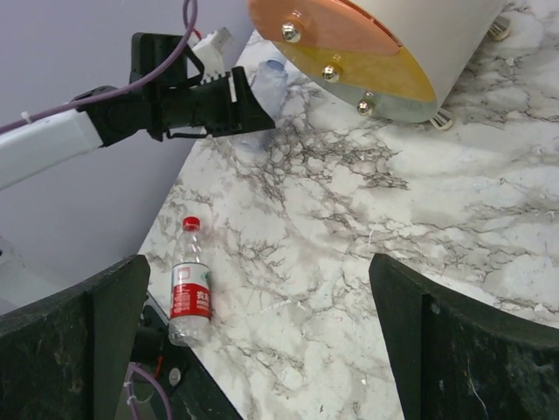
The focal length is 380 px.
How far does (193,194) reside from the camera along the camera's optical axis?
31.66 inches

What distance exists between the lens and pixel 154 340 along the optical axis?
2.175 ft

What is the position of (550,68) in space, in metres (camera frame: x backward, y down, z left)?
(-0.410, -0.153, -0.293)

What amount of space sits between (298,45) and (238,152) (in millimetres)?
330

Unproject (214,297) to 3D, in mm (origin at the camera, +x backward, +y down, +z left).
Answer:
(-644, 148, 111)

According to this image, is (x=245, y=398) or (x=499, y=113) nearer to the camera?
(x=499, y=113)

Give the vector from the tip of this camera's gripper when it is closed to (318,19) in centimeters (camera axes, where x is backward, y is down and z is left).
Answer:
(-20.2, -19.6, -4.5)

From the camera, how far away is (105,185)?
32.42 inches

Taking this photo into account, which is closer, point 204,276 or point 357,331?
point 357,331

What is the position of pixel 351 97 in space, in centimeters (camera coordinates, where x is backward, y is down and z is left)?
(-51.5, -15.2, -9.7)

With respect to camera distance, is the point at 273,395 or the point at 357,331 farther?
the point at 273,395

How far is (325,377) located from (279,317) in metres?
0.110

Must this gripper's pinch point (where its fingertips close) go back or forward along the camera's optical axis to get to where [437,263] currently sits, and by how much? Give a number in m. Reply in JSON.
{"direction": "forward", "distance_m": 0.269}

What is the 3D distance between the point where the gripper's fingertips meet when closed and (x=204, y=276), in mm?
517

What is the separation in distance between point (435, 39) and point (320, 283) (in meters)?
0.317

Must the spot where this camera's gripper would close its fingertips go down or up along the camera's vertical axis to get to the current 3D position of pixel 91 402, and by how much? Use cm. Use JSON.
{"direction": "down", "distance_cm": 3.3}

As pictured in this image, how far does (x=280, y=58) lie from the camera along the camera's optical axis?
757mm

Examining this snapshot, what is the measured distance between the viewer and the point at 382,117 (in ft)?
1.769

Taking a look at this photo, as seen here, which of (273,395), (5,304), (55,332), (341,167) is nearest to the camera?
(55,332)

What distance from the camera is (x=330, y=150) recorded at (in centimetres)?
58.4

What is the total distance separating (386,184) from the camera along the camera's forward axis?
497 millimetres

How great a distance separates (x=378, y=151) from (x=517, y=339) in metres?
0.480

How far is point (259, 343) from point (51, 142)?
1.238ft

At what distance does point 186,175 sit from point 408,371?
2.597 feet

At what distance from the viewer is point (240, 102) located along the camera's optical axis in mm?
563

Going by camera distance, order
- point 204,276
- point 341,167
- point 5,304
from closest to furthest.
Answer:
1. point 341,167
2. point 204,276
3. point 5,304

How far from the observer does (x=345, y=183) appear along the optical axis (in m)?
0.542
